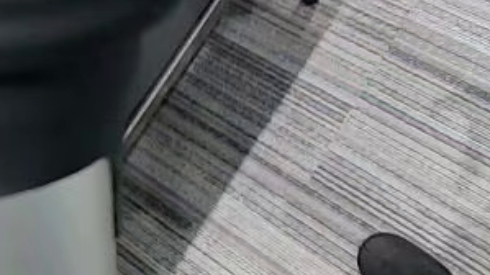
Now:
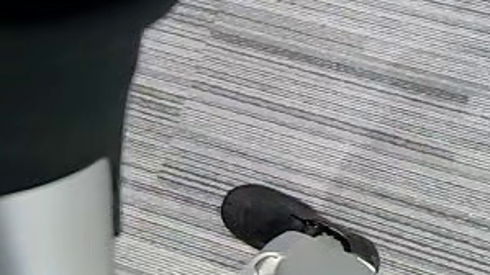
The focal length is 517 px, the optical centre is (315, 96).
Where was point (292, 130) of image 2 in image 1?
[454, 164]
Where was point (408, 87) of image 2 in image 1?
out of view
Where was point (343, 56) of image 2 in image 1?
out of view
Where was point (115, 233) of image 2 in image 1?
on the gripper
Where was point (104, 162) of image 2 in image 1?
on the gripper
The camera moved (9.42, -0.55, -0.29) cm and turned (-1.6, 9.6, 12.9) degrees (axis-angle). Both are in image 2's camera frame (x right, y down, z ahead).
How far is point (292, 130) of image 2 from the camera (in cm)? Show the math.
Same point in image 1: (454, 164)
Lens distortion: small
With the camera's turn undone = (454, 164) rotated by (1.6, -9.6, -12.9) degrees = (374, 125)
Disparity in x = 374 − 292 = 82 px
Pixels from centre = 374 − 315 = 59 px
Depth = (focal length × move right − pixels from centre × move ahead) / disparity = (517 × 9.42 − 59 × (-0.29)) / 82 = (4870.14 − (-17.11)) / 82 = 4887.25 / 82 = 59.6 cm
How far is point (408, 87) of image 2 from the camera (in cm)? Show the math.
Same point in image 1: out of view, so can't triangulate
Estimated depth ≈ 58.9 cm
